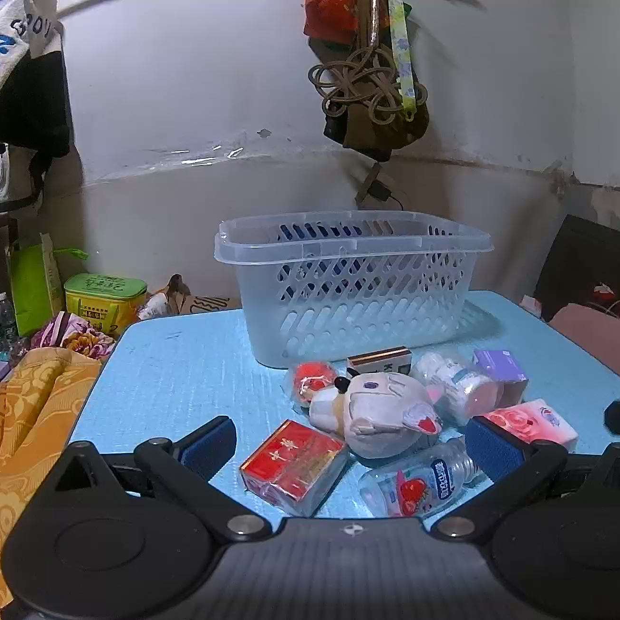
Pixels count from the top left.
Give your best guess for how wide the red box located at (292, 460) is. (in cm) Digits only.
5.3
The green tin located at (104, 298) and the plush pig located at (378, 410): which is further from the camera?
green tin
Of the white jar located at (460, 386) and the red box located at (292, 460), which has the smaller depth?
red box
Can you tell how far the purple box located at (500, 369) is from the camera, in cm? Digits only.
28.4
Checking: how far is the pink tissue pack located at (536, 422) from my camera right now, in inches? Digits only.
9.3
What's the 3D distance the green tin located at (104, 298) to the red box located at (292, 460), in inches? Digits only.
37.8
